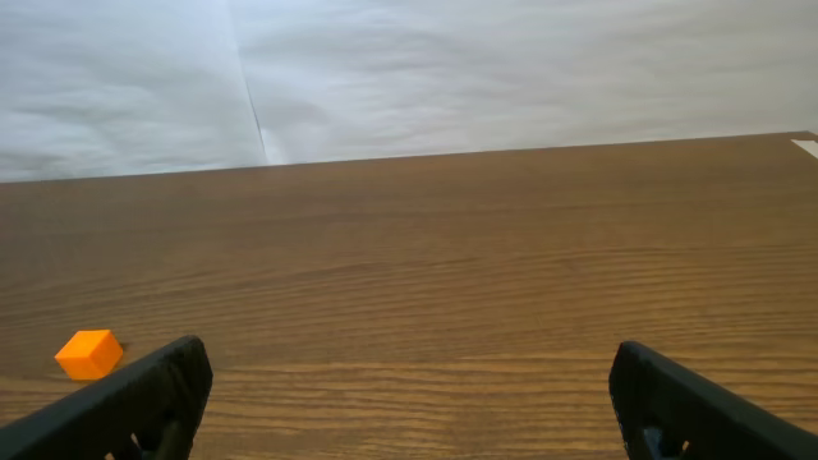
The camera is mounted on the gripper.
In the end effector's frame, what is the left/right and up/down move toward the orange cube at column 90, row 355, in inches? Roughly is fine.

left: 9 inches / down: 6 inches

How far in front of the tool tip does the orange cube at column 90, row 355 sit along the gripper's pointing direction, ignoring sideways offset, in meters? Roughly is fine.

approx. 0.15 meters

